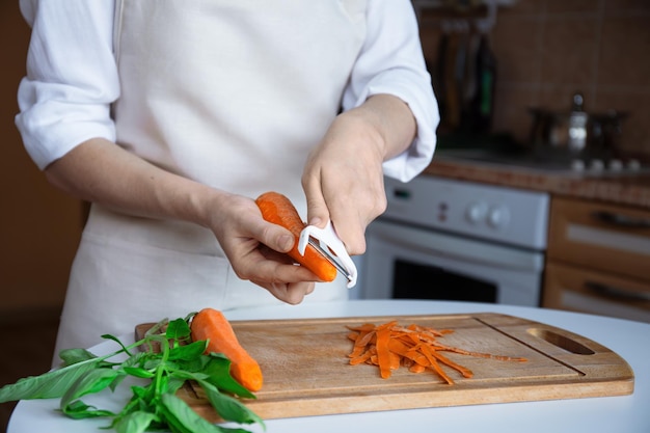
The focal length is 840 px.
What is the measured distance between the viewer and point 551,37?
281 cm

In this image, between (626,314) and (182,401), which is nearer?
(182,401)

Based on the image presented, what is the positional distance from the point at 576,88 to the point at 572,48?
13 cm

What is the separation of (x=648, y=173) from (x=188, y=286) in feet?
5.24

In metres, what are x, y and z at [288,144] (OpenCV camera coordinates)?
(-0.05, -0.10, 1.17)

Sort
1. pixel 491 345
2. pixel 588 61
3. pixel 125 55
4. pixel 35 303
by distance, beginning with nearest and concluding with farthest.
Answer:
pixel 491 345, pixel 125 55, pixel 588 61, pixel 35 303

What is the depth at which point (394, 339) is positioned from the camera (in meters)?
0.87

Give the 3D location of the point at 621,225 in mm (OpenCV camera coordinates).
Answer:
(703, 22, 1986)

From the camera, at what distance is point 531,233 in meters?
2.14

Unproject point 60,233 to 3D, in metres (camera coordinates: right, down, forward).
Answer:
(-1.24, 0.08, 3.92)

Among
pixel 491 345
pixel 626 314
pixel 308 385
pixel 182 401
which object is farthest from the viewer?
pixel 626 314

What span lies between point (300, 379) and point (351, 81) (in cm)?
57

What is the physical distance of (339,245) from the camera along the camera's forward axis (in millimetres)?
855

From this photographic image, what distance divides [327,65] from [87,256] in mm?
424

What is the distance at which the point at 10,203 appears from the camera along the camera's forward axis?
149 inches

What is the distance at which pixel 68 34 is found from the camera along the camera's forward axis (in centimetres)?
104

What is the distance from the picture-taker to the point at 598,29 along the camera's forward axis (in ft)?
8.70

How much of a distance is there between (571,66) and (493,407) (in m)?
2.18

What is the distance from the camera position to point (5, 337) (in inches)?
141

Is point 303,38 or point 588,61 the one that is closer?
point 303,38

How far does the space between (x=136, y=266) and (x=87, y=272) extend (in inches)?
2.9

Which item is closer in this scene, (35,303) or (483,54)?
(483,54)

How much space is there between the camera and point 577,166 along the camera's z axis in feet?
7.52
